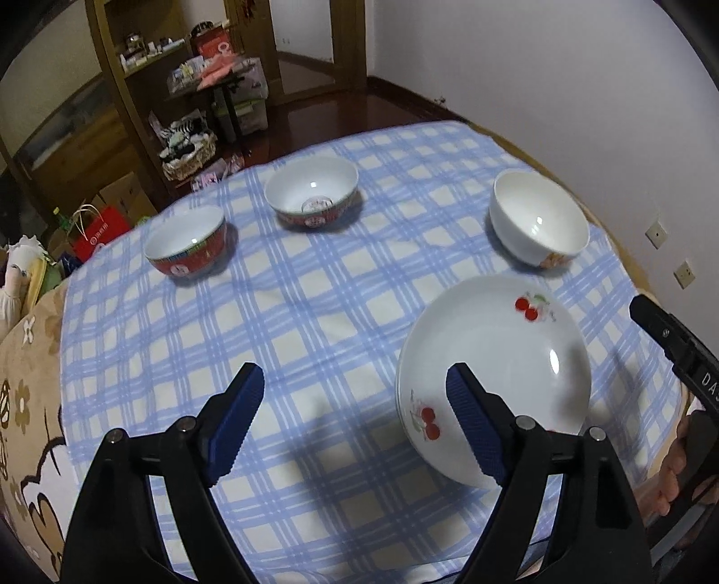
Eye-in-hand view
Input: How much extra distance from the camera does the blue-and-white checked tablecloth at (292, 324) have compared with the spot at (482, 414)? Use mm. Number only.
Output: 183
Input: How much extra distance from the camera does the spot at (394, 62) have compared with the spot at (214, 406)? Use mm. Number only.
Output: 1309
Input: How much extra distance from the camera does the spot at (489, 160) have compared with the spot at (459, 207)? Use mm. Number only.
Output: 65
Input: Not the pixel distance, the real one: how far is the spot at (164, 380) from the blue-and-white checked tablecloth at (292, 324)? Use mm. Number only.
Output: 161
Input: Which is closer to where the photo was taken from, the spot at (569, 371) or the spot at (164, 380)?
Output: spot at (569, 371)
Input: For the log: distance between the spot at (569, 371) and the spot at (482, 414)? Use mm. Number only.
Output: 210
